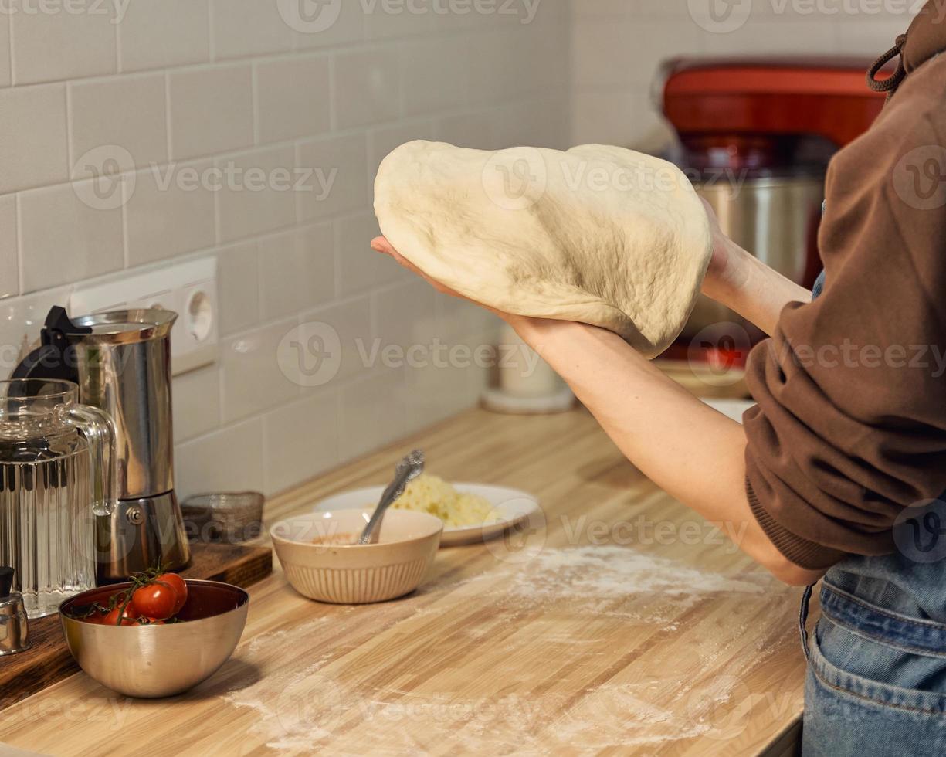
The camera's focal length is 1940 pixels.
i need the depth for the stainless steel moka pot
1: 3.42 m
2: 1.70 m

2: 1.70 m

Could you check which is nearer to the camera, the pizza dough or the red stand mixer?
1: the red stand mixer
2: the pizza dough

2: the pizza dough

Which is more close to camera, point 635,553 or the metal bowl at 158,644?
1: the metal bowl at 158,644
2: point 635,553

1: the metal bowl at 158,644

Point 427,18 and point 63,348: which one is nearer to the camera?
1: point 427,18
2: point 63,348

2: point 63,348

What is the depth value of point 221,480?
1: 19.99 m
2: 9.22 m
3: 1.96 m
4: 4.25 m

3: 1.96 m

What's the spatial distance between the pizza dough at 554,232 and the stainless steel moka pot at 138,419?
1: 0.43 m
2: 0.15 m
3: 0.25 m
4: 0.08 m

1: 0.43 m

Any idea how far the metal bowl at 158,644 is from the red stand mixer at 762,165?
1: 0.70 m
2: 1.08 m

2: 1.08 m

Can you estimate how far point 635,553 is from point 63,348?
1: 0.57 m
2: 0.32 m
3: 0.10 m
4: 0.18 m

1: 0.57 m

